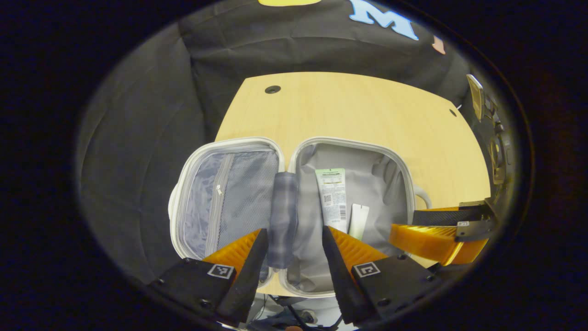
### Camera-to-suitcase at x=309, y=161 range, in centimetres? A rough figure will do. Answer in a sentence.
The photo places the suitcase at x=309, y=161 at a depth of 31 cm.

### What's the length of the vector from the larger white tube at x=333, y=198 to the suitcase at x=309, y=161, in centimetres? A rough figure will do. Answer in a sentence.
Between the larger white tube at x=333, y=198 and the suitcase at x=309, y=161, the distance is 10 cm.

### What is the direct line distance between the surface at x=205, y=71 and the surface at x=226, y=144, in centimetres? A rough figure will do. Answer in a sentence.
distance from the surface at x=205, y=71 to the surface at x=226, y=144 is roughly 89 cm

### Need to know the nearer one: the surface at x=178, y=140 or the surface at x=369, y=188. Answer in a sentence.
Between the surface at x=178, y=140 and the surface at x=369, y=188, the one more in the foreground is the surface at x=369, y=188.

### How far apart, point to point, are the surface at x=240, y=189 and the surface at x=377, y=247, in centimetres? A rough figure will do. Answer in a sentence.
Measured in 3D, the distance from the surface at x=240, y=189 to the surface at x=377, y=247 is 30 cm.

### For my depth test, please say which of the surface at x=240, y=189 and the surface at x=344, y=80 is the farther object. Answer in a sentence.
Between the surface at x=240, y=189 and the surface at x=344, y=80, the one lying at greater depth is the surface at x=344, y=80.

